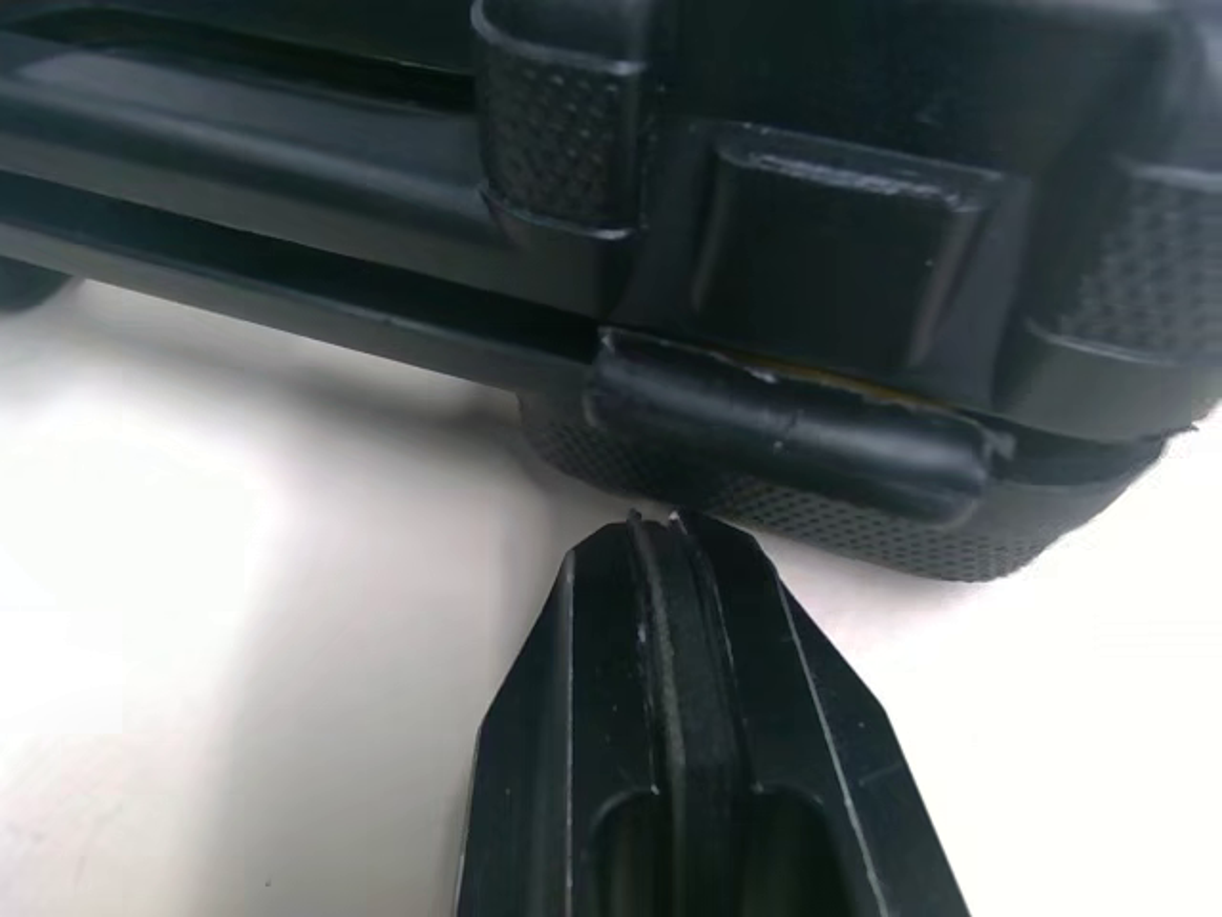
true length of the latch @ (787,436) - 3.6 cm.
